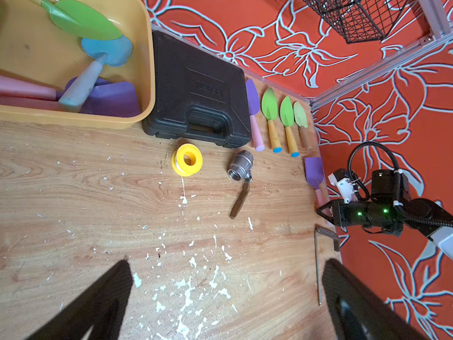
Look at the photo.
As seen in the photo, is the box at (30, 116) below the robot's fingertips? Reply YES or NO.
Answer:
NO
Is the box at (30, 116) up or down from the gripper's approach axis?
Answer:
up
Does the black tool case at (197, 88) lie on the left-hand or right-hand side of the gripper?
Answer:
left
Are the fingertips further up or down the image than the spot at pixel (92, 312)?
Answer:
up
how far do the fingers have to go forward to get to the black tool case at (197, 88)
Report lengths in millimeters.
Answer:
350 millimeters
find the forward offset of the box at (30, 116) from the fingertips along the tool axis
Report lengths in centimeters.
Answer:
17.1 centimeters
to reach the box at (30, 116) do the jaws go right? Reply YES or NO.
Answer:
NO
